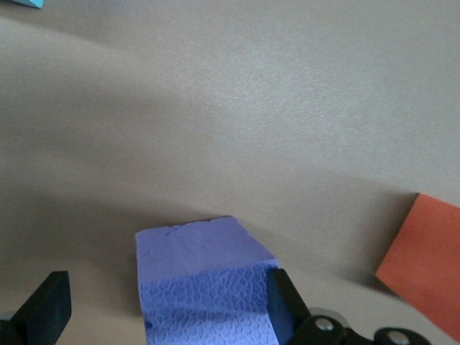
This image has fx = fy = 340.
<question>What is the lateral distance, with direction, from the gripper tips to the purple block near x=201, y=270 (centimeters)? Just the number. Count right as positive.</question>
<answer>1.5</answer>
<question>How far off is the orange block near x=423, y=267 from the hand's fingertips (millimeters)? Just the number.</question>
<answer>141</answer>
